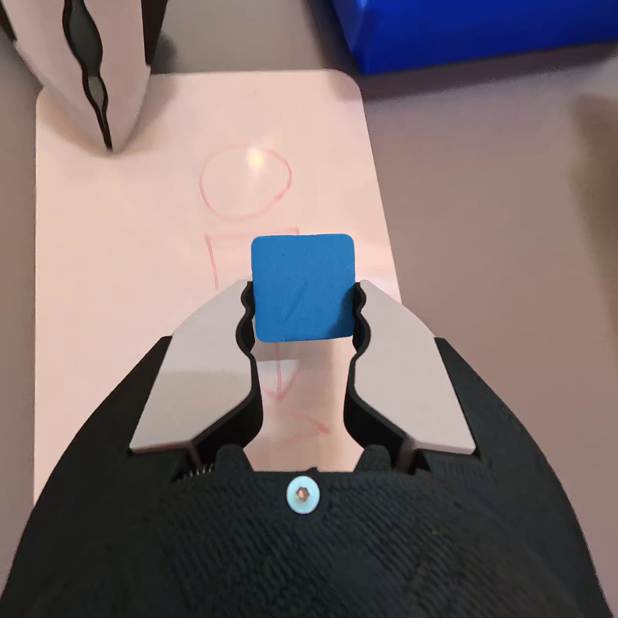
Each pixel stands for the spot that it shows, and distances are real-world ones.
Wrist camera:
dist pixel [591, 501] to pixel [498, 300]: 143 mm
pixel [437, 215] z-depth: 211 mm
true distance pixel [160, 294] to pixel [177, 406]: 130 mm
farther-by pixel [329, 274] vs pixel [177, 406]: 63 mm
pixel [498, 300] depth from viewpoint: 207 mm
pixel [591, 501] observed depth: 195 mm
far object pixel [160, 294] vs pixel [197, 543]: Pixel [160, 294]
